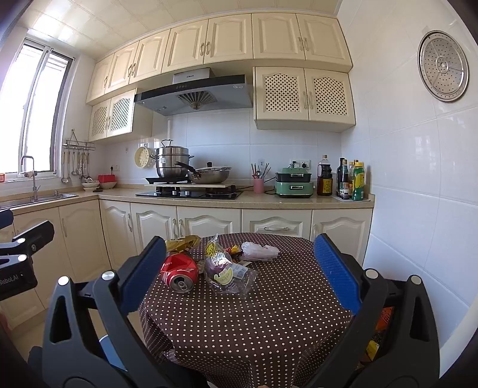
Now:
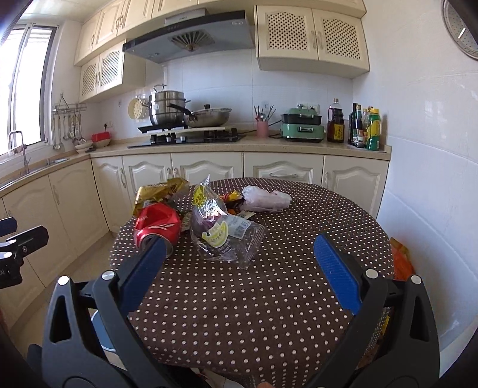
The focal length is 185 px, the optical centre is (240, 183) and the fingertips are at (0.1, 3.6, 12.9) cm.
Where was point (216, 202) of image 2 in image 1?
[224, 255]
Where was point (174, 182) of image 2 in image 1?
[191, 239]
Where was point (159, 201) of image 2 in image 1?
[180, 252]
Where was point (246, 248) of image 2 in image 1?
[244, 285]
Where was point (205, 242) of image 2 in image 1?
[216, 281]
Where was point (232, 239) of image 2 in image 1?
[235, 279]
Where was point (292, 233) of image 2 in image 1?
[278, 276]
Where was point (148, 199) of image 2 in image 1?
[172, 250]
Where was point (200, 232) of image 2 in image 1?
[213, 274]
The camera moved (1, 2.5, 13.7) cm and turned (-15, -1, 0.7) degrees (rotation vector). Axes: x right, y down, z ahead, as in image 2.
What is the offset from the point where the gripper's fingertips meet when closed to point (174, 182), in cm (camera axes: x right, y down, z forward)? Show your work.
In image 1: (191, 239)
Lens distortion: small
With the camera's turn undone = (191, 239) rotated by (15, 1, -0.7) degrees = (197, 189)
Parallax in x = 197 − 174 = 23 px
Pixels from centre = 197 − 240 = -43 px
Depth = (focal length × move right − pixels from centre × move ahead) / parallax = (185 × 1 − (-43) × 13.7) / 23 = (185 − (-589.1)) / 23 = 774.1 / 23 = 33.7 cm
Right of the camera ≈ -12.6 cm
Down from the camera ≈ -0.3 cm
From the fingertips = (right, down, depth) − fingertips = (-12.6, -0.3, 33.7) − (0.1, 3.6, 12.9) = (-12.7, -3.9, 20.8) cm
Between the fingers? no
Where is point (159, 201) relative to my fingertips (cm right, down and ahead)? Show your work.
In image 1: (180, 252)
Lens distortion: small
With the camera's turn undone = (180, 252) rotated by (15, 1, -0.7) degrees = (187, 201)
Parallax in x = 187 − 159 = 28 px
Pixels from centre = 187 − 240 = -53 px
Depth = (focal length × move right − pixels from centre × move ahead) / parallax = (185 × 1 − (-53) × 13.7) / 28 = (185 − (-726.1)) / 28 = 911.1 / 28 = 32.5 cm
Right of the camera ≈ -15.4 cm
Down from the camera ≈ 3.3 cm
From the fingertips = (right, down, depth) − fingertips = (-15.4, 3.3, 32.5) − (0.1, 3.6, 12.9) = (-15.5, -0.3, 19.6) cm
Between the fingers? no
